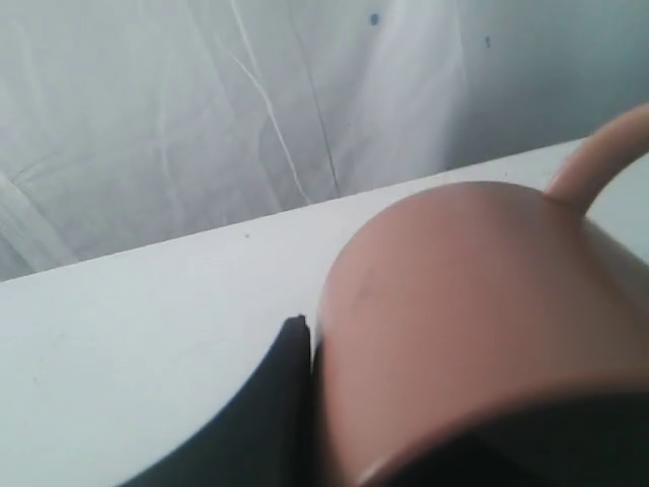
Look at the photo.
In terms of depth, which comes first from the camera: point (100, 212) or point (299, 469)?
=> point (299, 469)
What's the additional depth of point (591, 41) compared with point (133, 346)? No need to be exact.
=> 11 cm
how far away is point (133, 346) from point (163, 253)
No need to be exact.
=> 12 cm
What's the distance to point (73, 201) from the camera position? No need to be exact.
=> 63 cm
